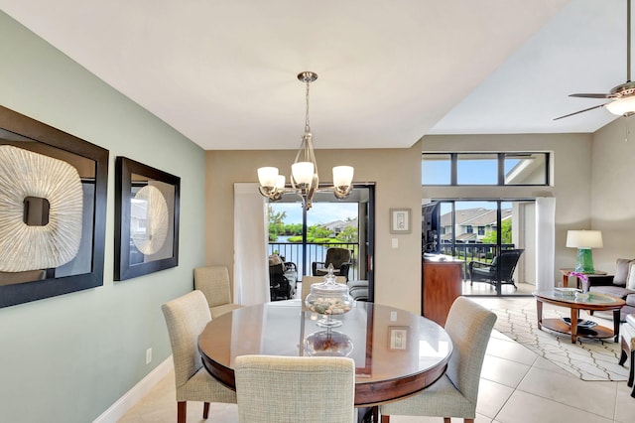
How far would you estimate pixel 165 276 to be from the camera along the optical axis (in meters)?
3.03

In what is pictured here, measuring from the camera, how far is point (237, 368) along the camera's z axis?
3.54ft

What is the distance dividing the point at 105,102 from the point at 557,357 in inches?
184

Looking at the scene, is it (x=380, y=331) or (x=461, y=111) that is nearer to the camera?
(x=380, y=331)

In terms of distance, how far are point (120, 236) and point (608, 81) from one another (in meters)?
5.85

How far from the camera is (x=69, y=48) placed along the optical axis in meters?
1.78

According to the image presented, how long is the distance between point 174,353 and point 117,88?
1.86 m

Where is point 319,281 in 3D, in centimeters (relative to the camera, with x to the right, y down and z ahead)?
(2, 66, 303)

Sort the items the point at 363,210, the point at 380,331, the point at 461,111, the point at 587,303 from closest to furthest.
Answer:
the point at 380,331 < the point at 587,303 < the point at 461,111 < the point at 363,210

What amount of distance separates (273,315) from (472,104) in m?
4.39

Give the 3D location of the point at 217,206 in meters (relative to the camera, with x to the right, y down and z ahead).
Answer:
(-1.29, -0.07, 4.17)

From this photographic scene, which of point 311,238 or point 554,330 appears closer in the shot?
point 554,330

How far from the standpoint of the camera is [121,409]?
2.31 m

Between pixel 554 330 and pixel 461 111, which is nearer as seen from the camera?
pixel 554 330

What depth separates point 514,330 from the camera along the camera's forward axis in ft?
13.7

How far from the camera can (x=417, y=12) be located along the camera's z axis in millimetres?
1475

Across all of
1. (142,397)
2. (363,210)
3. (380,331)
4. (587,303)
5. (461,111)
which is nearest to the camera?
(380,331)

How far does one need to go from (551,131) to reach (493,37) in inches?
212

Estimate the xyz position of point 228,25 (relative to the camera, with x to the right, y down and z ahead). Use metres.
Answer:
(-0.44, -0.91, 1.58)

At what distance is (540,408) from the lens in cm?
243

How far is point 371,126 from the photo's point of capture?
10.5 ft

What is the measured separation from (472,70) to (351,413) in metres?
2.00

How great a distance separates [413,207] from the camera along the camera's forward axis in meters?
4.09
